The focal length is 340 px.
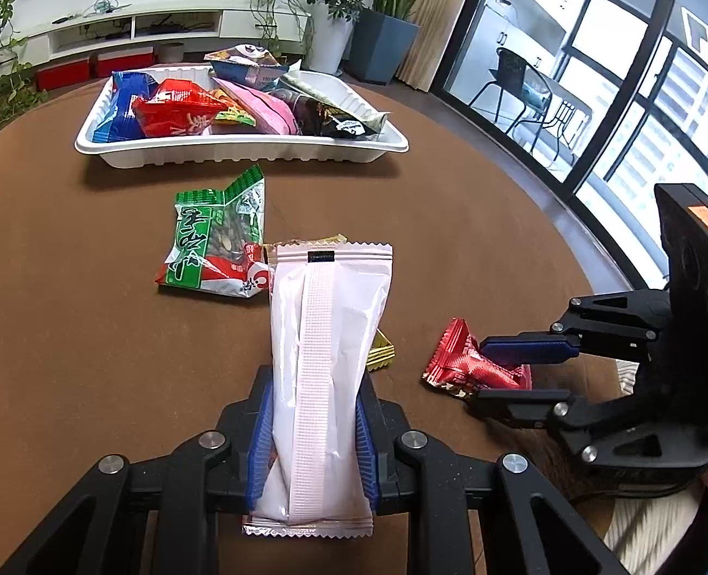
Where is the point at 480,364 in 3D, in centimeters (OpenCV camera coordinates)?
(6.7, 3.9, 16.4)

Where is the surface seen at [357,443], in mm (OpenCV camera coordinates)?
(2, 47, 95)

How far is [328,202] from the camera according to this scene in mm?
249

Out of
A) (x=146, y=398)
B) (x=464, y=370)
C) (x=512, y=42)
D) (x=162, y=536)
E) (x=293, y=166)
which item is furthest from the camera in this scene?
(x=512, y=42)

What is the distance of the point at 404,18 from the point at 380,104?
7.638 feet

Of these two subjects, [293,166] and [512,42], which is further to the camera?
[512,42]

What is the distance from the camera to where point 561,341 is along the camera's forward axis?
0.156 m

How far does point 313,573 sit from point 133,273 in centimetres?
17.5

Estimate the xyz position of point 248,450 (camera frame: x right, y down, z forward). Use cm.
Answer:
(-2.5, 4.1, 7.3)

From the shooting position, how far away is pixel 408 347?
0.596 feet

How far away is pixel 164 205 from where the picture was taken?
0.195 metres

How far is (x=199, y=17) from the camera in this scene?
1492 millimetres

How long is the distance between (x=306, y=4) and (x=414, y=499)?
8.724ft

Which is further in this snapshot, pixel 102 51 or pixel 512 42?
pixel 512 42

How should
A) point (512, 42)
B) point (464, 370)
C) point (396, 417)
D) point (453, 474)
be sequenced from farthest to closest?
point (512, 42), point (464, 370), point (396, 417), point (453, 474)

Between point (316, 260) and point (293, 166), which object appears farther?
point (293, 166)

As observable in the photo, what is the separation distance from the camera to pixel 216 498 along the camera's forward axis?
0.060m

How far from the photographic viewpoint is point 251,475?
0.068m

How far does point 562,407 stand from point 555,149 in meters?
3.227

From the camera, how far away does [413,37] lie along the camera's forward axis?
2119 mm

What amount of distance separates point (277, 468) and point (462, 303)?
0.530ft

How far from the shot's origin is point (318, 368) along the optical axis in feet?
0.376

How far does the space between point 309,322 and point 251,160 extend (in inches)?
7.52
